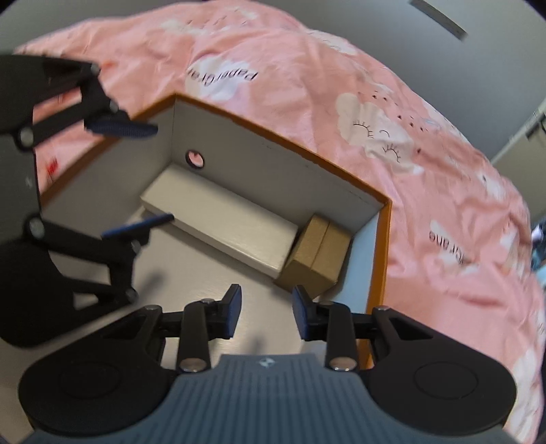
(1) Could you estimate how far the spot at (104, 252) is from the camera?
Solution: Maybe 10.5 centimetres.
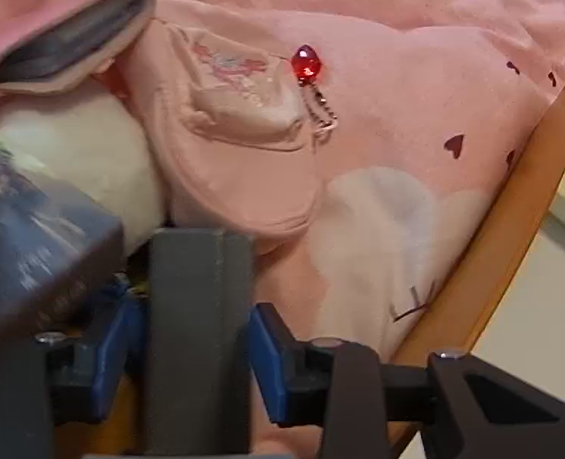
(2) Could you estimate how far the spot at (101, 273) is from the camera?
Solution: Maybe 15.8 centimetres.
